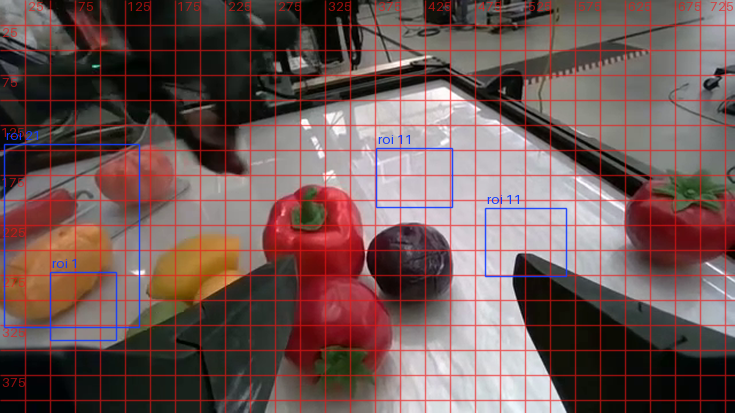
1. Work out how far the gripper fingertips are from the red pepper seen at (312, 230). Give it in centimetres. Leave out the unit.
16.7
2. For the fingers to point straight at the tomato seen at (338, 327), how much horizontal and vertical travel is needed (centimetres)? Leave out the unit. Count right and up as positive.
[-3.0, -7.8]
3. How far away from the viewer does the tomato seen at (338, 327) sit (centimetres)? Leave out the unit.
20.8
